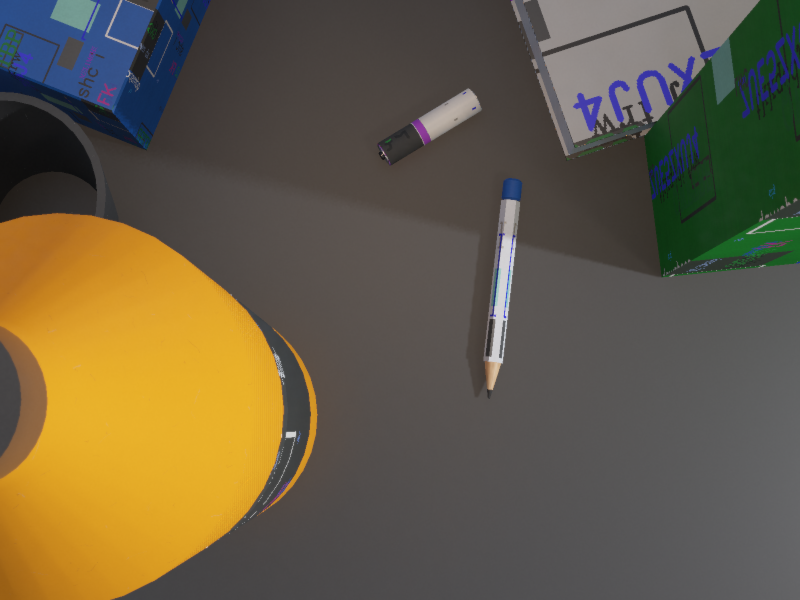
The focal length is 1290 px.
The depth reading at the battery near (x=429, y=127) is 521 mm.
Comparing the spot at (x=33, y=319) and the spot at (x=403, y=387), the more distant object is the spot at (x=403, y=387).
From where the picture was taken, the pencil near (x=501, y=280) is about 518 mm away.
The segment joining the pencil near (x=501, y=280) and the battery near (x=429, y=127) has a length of 68 mm.
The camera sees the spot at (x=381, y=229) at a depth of 527 mm.
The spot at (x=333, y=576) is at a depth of 514 mm.
